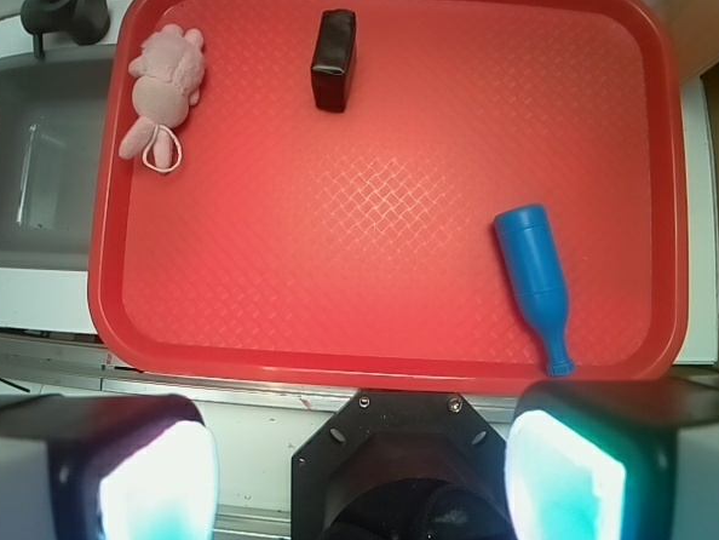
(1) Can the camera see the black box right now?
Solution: Yes.
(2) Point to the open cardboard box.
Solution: Not found.
